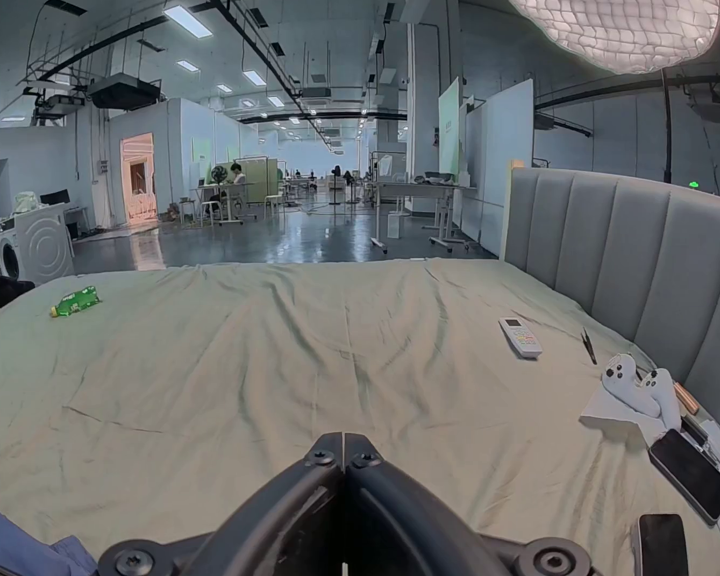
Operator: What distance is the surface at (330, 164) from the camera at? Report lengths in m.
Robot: 6.67 m
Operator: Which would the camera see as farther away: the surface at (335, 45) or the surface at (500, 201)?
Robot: the surface at (335, 45)
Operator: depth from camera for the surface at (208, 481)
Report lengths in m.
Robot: 0.25 m
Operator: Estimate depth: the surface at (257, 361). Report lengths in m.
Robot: 0.47 m
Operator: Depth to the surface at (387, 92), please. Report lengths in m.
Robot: 6.31 m
